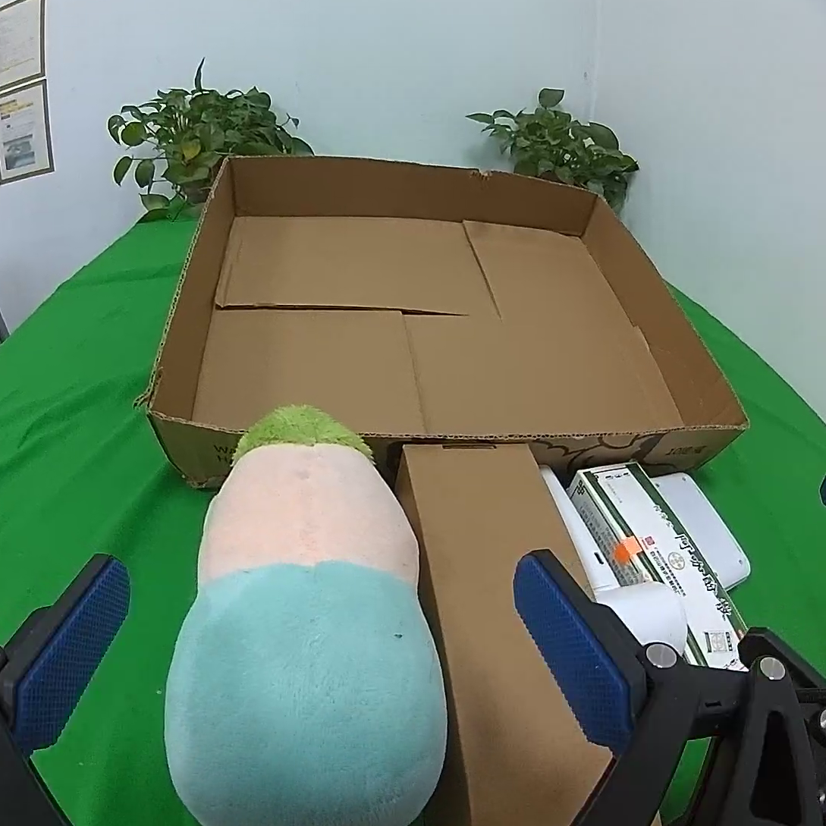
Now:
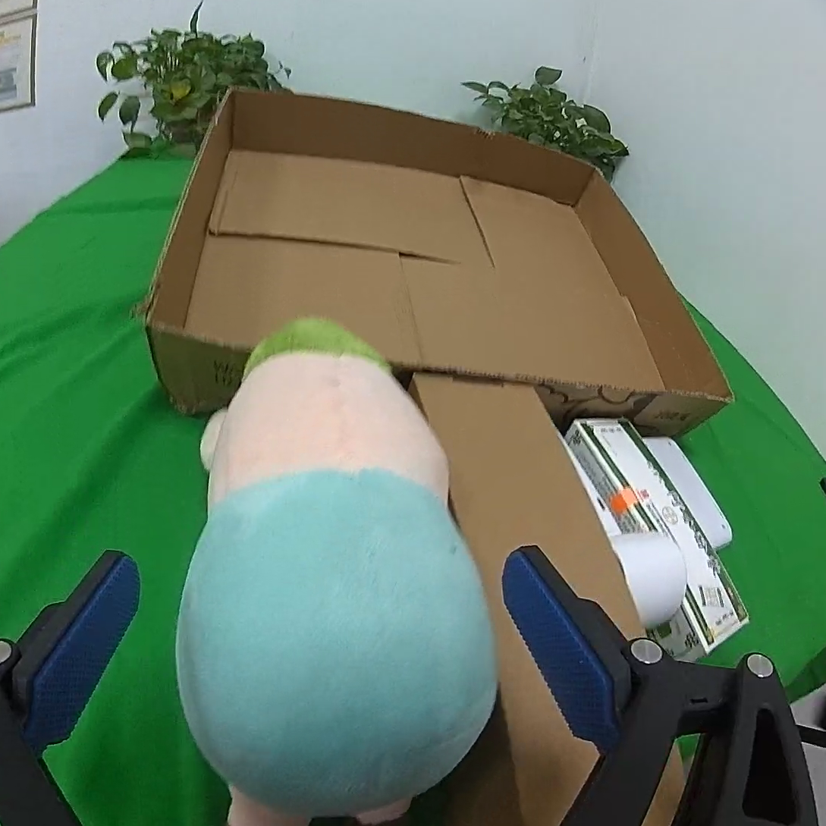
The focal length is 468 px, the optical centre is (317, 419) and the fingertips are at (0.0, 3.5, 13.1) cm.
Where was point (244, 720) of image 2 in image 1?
[198, 778]
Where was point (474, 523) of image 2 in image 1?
[452, 590]
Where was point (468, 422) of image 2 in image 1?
[457, 488]
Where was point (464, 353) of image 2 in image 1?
[468, 410]
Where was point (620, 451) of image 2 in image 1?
[625, 498]
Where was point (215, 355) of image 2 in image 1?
[214, 438]
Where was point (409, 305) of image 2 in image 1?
[413, 364]
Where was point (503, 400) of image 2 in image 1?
[495, 462]
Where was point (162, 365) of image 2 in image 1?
[169, 448]
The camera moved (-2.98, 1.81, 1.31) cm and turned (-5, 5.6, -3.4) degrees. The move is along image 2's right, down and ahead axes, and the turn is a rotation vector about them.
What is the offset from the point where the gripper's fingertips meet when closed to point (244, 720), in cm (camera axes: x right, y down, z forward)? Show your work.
Match in image 1: (198, 778)
Lens distortion: too large to triangulate
Depth ≈ 9.2 cm
Right of the camera ≈ -1.7 cm
Down from the camera ≈ 7.0 cm
From the fingertips = (right, down, depth) - fingertips = (-1.7, 7.0, 9.2) - (0.0, 3.5, 13.1) = (-1.7, 3.5, -3.9) cm
If I closed now, would that point be between the fingertips? no
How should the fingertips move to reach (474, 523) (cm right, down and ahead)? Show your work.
Match in image 1: (452, 590)
Lens distortion: significant, but it mostly cancels in the depth
With the camera's turn undone = (452, 590) rotated by (5, -5.6, 3.4) degrees = (392, 548)
Parallax in x = 392 - 474 = -82 px
Pixels from centre = 392 - 317 = 75 px
Depth = (focal length · move right - pixels from centre · move ahead) / parallax = (468 · (-2.98) - 75 · 1.31) / (-82) = (-1394.64 - 98.25) / (-82) = -1492.89 / (-82) = 18.2 cm
Right of the camera ≈ 6.5 cm
Down from the camera ≈ 4.3 cm
From the fingertips = (right, down, depth) - fingertips = (6.5, 4.3, 18.2) - (0.0, 3.5, 13.1) = (6.5, 0.8, 5.1) cm
If I closed now, would that point be between the fingertips? no
